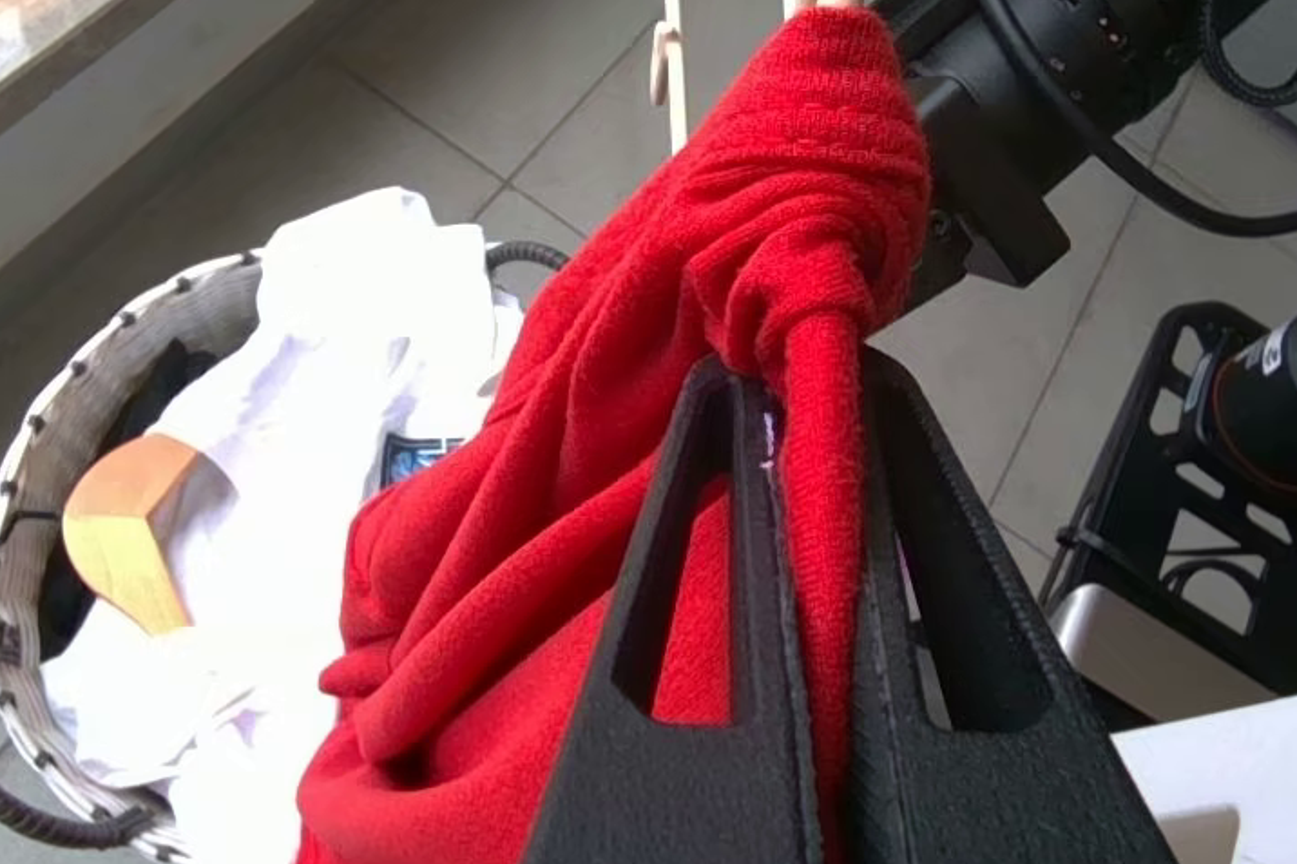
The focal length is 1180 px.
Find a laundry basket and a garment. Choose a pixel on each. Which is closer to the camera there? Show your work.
Laundry basket: pixel (194, 312), depth ≈ 74.4 cm
Garment: pixel (194, 714), depth ≈ 64.4 cm
Comparison: 64.4 < 74.4
Closer: garment
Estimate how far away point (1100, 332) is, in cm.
139.3
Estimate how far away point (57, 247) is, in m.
1.015
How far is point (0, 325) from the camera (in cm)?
100.6
